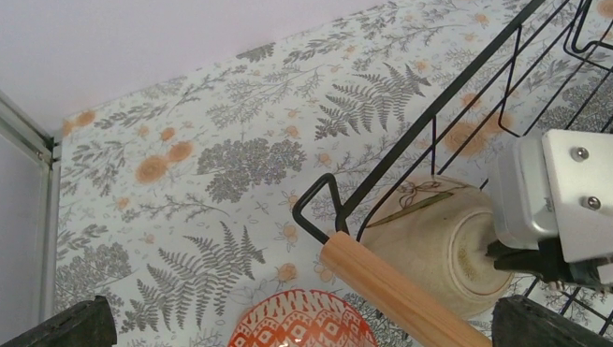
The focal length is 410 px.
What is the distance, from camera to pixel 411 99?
0.48 metres

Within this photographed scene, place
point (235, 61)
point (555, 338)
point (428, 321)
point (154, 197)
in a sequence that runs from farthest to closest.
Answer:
point (235, 61) → point (154, 197) → point (428, 321) → point (555, 338)

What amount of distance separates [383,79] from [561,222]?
38.3 cm

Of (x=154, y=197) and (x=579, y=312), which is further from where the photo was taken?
(x=154, y=197)

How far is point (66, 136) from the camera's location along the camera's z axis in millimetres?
546

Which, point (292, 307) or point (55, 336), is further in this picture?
point (292, 307)

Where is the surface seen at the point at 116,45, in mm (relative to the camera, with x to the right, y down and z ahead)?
(-245, -165, 511)

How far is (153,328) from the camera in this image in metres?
0.38

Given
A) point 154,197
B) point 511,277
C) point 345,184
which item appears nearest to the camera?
point 511,277

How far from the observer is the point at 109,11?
18.68 inches

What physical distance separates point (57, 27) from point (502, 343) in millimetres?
550

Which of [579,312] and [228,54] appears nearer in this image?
[579,312]

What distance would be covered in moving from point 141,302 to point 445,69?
433 mm

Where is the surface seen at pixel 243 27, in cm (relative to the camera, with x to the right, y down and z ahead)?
(-8.6, -20.0, 55.2)

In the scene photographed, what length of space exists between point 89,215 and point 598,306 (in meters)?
0.51

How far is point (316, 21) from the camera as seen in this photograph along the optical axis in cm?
58.3

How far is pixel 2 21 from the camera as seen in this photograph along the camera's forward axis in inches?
17.39

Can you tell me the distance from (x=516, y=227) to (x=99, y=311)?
0.493 ft

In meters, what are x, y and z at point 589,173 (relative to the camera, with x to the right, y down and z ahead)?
(0.107, 0.000, 0.156)

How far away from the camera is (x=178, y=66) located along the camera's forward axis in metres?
0.57

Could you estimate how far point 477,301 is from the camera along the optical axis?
270 mm

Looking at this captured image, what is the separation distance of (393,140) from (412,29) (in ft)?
0.62

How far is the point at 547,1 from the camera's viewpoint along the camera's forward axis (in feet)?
1.76
